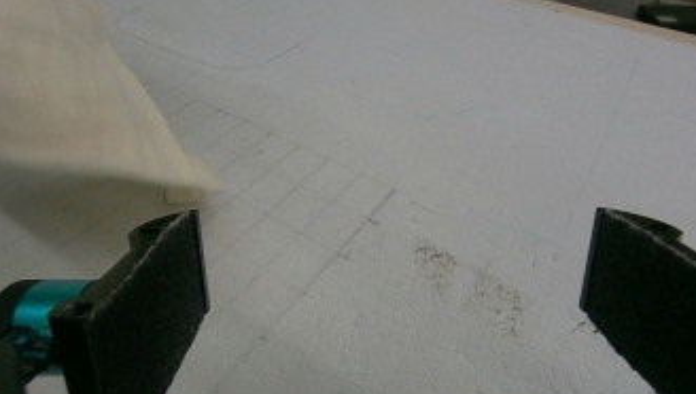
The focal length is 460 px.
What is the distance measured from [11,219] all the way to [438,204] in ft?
0.635

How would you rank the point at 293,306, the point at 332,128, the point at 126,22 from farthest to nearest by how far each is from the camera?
the point at 126,22, the point at 332,128, the point at 293,306

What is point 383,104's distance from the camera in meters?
0.276

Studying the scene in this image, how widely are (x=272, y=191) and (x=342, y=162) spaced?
0.133ft

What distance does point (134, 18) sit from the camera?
1.179 ft

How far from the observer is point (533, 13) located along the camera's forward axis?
1.230 feet

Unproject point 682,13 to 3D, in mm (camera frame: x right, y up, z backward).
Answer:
(1355, 744, -1895)

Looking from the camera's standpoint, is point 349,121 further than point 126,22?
No

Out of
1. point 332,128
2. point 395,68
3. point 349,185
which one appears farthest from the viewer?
point 395,68

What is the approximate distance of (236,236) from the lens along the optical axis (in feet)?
0.656

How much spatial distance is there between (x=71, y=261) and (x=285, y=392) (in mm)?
108

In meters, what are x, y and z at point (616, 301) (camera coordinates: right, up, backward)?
(0.048, -0.019, -0.081)

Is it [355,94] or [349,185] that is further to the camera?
[355,94]

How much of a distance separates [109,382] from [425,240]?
153 millimetres

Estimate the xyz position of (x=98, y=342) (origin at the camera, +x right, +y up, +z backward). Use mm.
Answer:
(-34, -20, -62)

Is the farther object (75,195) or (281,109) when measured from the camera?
(281,109)

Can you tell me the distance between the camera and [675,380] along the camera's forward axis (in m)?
0.071

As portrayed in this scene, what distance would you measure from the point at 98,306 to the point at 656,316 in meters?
0.086

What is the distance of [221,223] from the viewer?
20.5cm

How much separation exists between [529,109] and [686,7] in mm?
2237

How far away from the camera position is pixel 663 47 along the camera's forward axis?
339 mm

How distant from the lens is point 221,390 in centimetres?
15.0

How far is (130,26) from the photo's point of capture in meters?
0.347
